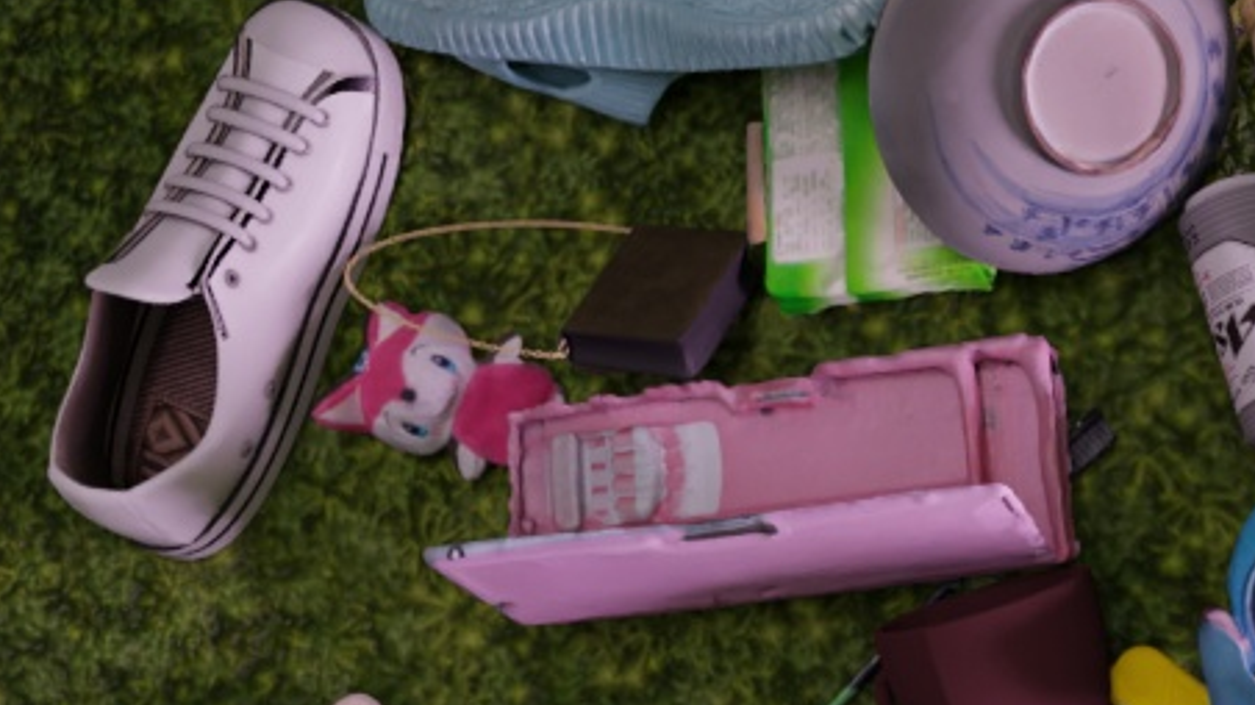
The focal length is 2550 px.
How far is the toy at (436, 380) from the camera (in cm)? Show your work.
Edges: (367, 326), (561, 396)
True span ≈ 8.6 cm
Span in pixels = √((561 − 367)² + (396 − 326)²) = 206 px
Distance from the camera = focal length × true span ÷ span in pixels = 2550 × 8.6 ÷ 206 = 106.5 cm
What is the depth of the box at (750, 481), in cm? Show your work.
Edges: (425, 555), (1072, 461)
True span ≈ 24.9 cm
Span in pixels = √((1072 − 425)² + (555 − 461)²) = 654 px
Distance from the camera = focal length × true span ÷ span in pixels = 2550 × 24.9 ÷ 654 = 97.1 cm
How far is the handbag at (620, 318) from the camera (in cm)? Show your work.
Edges: (343, 279), (747, 308)
True span ≈ 16.7 cm
Span in pixels = √((747 − 343)² + (308 − 279)²) = 405 px
Distance from the camera = focal length × true span ÷ span in pixels = 2550 × 16.7 ÷ 405 = 105.1 cm
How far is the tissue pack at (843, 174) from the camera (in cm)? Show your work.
Edges: (855, 54), (855, 302)
True span ≈ 10.0 cm
Span in pixels = 302 − 54 = 248 px
Distance from the camera = focal length × true span ÷ span in pixels = 2550 × 10.0 ÷ 248 = 102.8 cm
